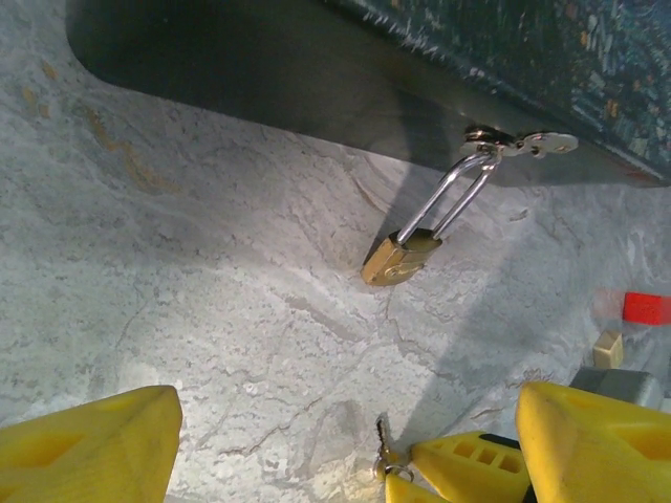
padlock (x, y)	401,259
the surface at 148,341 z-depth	13.0 centimeters
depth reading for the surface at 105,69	10.8 centimeters
